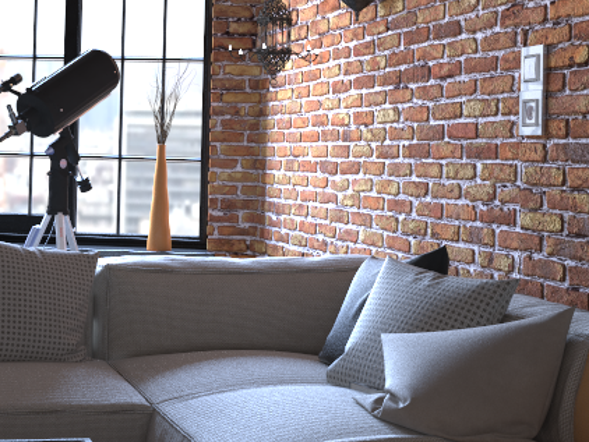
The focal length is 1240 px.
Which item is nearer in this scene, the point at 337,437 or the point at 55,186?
the point at 337,437

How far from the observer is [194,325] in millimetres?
3843

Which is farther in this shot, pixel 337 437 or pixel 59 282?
pixel 59 282

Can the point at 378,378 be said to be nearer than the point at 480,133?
Yes

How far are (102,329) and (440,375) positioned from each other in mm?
1400

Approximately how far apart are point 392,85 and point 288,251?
52.2 inches

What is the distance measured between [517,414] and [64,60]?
4180mm

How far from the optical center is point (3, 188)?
43.2m

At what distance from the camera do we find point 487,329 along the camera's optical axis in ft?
9.41

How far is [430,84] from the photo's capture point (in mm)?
4302

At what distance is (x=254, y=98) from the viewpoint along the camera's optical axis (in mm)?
6135

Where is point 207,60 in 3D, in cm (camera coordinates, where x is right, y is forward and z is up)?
(-44, 633, 82)

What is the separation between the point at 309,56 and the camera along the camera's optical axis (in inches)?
214

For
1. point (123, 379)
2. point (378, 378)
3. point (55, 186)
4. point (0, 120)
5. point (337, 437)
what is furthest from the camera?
point (0, 120)

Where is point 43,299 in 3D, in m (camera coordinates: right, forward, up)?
(-0.72, 3.52, -0.23)

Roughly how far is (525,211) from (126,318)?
1230mm

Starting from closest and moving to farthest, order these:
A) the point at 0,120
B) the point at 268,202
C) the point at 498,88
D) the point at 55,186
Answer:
the point at 498,88
the point at 55,186
the point at 268,202
the point at 0,120

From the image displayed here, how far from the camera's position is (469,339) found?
286cm

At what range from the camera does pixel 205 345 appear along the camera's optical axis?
152 inches

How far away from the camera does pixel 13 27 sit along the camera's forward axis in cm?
4298

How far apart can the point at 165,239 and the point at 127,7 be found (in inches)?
1515

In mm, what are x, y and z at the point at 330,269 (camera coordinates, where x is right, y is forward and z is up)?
(110, 4074, -155)

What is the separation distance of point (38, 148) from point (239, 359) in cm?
4090
